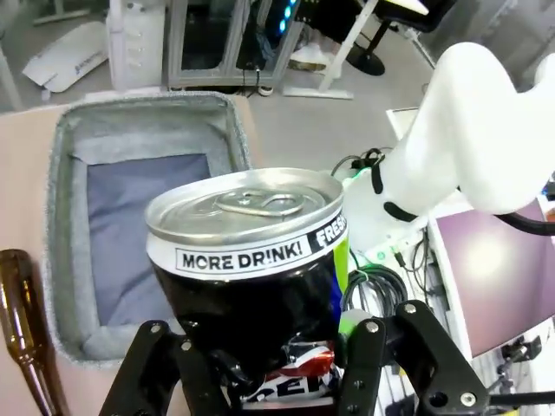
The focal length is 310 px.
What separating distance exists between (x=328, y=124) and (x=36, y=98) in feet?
5.426

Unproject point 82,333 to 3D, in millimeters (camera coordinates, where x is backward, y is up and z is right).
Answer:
(-271, -128, -206)

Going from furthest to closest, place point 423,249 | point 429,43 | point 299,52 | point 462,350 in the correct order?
point 429,43 → point 299,52 → point 423,249 → point 462,350

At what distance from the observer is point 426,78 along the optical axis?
7.768 ft

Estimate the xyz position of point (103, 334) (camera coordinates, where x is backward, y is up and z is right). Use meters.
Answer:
(-0.281, -0.129, -0.184)

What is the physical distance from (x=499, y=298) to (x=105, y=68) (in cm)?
199.3

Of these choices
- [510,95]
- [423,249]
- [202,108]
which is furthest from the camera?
[423,249]

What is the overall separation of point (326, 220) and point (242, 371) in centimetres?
5.7

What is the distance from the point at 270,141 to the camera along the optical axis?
1.552m

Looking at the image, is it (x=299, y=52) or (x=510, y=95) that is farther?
(x=299, y=52)

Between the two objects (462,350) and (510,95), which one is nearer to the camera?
(510,95)

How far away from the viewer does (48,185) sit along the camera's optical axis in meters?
0.252

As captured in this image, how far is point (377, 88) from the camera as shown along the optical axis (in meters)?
2.040

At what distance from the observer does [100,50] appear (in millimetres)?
1424

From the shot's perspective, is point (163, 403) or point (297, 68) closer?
point (163, 403)

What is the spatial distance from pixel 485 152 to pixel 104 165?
0.448 meters

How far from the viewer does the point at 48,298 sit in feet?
0.697

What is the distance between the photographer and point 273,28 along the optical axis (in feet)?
4.870

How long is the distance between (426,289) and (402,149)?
13.33 inches

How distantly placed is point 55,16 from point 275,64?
5.703 ft

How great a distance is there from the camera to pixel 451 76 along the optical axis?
0.298 m

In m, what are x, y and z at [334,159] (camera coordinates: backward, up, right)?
(-1.625, 0.278, 0.299)

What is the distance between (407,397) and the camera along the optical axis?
49.6cm
